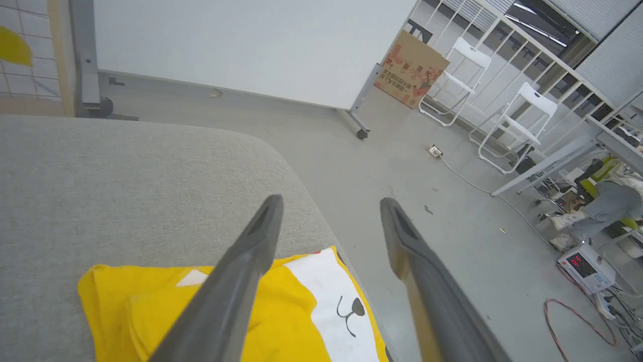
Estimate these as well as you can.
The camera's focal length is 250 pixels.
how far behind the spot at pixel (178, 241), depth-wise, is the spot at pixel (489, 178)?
180.8 centimeters
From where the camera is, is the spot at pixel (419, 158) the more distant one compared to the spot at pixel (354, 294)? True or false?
True
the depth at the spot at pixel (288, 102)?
135.4 centimeters
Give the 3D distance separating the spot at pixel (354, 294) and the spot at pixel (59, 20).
80.3 centimeters
